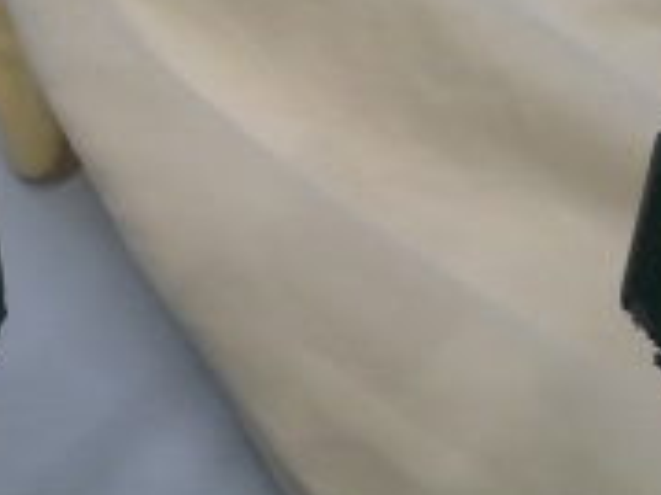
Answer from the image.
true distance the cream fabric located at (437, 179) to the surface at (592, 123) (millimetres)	34
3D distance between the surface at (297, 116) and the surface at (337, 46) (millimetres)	18
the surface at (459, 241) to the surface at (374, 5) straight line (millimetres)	55
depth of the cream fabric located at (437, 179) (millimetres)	176
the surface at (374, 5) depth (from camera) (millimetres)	176
